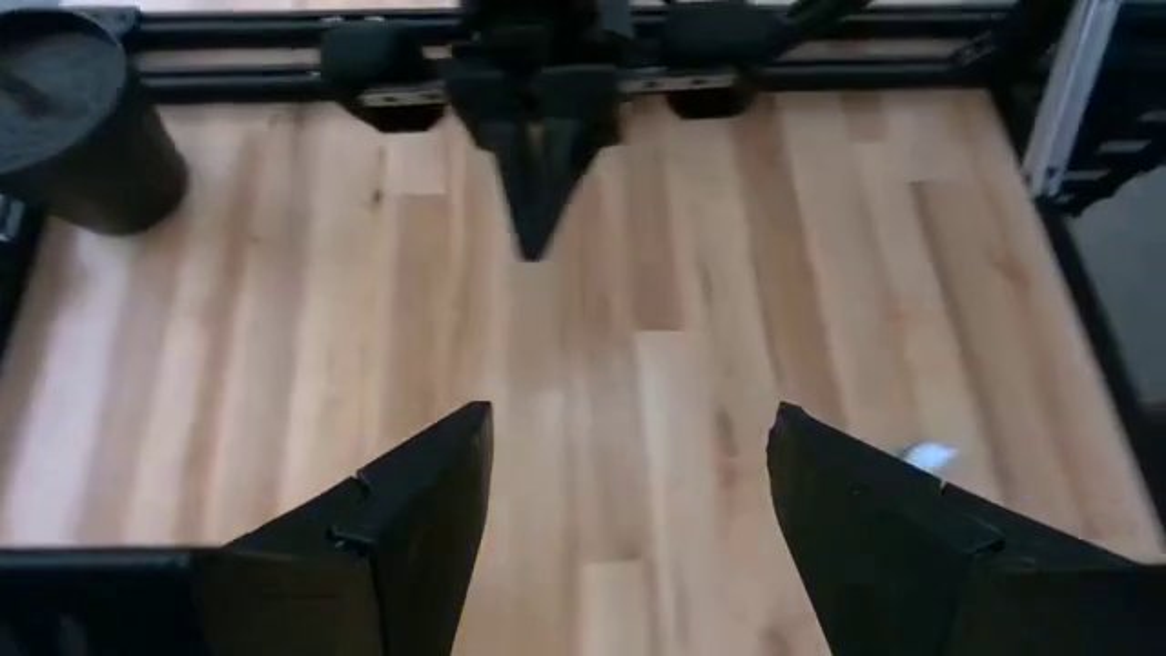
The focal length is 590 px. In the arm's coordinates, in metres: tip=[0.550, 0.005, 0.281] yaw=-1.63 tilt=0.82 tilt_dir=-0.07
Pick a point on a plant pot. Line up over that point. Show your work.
Plant pot: pixel (82, 119)
Going straight down, the gripper lands at: (605, 569)
Error right in the image ≈ -0.302 m
Error up in the image ≈ 0.232 m
Image right, in the arm's axes = (cos(yaw), sin(yaw)) = (cos(-1.63), sin(-1.63)) = (-0.059, -0.998)
Image up, in the arm's axes = (-sin(yaw), cos(yaw)) = (0.998, -0.059)
Move = error right × image right + error up × image up = -0.302 × (-0.059, -0.998) + 0.232 × (0.998, -0.059) = (0.249, 0.288) m
Target = tip + move = (0.550, 0.005) + (0.249, 0.288) = (0.799, 0.293) m
Distance to move = √(0.249² + 0.288²) = 0.381 m
Lined up already (within 0.02 m)? 0.381 ≥ 0.02, so no
